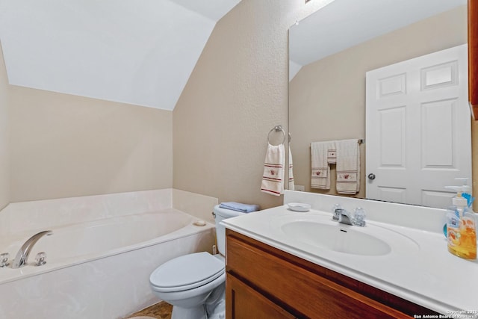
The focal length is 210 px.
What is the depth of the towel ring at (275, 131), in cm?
150.5
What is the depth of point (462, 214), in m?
0.645
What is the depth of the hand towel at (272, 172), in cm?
144.0
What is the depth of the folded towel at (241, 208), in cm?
159.6
